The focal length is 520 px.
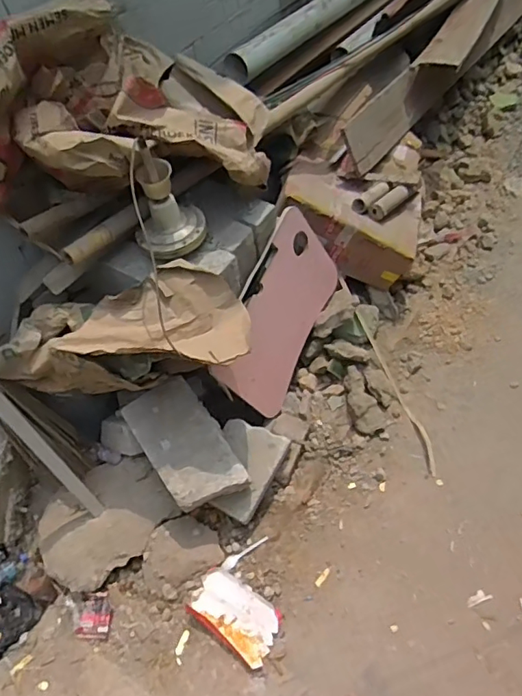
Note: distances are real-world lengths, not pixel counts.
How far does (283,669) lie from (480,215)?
1729 millimetres

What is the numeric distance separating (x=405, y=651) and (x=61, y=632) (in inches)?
34.77

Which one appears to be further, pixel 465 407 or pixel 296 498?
pixel 465 407

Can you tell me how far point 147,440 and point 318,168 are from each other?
4.030ft

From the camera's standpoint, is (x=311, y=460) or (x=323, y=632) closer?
(x=323, y=632)

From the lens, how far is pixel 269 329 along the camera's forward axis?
5.178 feet

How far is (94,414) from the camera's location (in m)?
1.58

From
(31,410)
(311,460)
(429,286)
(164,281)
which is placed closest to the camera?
(164,281)

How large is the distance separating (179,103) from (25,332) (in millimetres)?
729

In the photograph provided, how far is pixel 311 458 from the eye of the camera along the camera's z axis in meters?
1.59

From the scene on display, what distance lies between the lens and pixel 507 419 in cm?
165.0

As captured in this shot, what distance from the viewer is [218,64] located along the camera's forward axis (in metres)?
1.79

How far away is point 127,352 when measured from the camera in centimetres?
122.5

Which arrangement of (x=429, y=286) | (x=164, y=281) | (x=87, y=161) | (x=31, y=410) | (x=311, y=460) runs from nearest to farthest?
1. (x=87, y=161)
2. (x=164, y=281)
3. (x=31, y=410)
4. (x=311, y=460)
5. (x=429, y=286)

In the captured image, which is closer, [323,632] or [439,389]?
[323,632]

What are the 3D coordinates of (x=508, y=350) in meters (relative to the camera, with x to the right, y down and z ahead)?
(0.844, 0.008, 1.776)

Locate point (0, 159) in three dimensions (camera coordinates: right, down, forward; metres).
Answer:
(-0.583, -0.420, 1.164)

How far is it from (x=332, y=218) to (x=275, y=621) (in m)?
1.19

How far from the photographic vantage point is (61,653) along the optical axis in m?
1.33

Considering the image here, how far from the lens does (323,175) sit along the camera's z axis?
1.97 meters

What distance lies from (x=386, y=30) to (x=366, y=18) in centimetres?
9.2

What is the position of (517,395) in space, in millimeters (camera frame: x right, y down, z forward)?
(832, 154, 1690)

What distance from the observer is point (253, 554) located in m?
1.44
